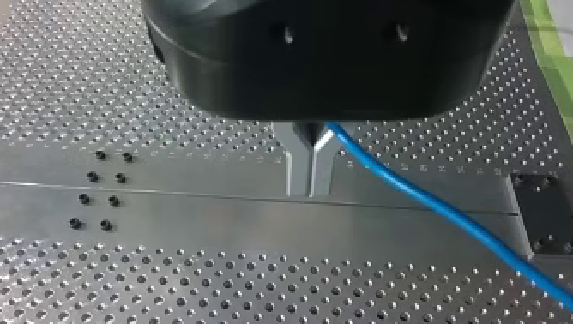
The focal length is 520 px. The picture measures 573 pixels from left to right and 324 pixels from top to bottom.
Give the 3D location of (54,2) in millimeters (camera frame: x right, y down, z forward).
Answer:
(-339, -233, 755)

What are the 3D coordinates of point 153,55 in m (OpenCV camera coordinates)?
(-0.176, -0.141, 0.686)

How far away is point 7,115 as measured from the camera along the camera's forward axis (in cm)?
60.5

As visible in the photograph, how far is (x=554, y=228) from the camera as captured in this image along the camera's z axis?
0.529 meters

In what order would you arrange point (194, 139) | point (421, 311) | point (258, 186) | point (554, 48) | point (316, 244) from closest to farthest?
point (421, 311)
point (316, 244)
point (258, 186)
point (194, 139)
point (554, 48)

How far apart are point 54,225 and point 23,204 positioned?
0.149 ft

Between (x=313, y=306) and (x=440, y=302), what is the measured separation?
11.5 centimetres

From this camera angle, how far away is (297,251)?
1.651ft

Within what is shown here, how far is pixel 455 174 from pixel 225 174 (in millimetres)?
250

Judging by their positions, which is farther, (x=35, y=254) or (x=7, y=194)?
(x=7, y=194)

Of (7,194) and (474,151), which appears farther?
(474,151)

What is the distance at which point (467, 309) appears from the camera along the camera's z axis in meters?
0.474

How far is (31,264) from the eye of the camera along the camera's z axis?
0.482 metres

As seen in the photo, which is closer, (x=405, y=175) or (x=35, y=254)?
(x=35, y=254)

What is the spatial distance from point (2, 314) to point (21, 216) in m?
0.104

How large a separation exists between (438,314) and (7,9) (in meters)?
0.698

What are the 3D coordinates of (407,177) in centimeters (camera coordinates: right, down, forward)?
(13.1, 1.7, 56.9)

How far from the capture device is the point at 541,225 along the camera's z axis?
53.0cm

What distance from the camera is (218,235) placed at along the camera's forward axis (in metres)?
0.511

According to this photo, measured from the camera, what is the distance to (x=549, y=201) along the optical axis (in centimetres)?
55.0

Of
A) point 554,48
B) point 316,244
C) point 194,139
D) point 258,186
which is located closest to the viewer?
point 316,244

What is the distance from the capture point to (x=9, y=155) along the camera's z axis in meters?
0.567

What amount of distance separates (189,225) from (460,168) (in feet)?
0.982
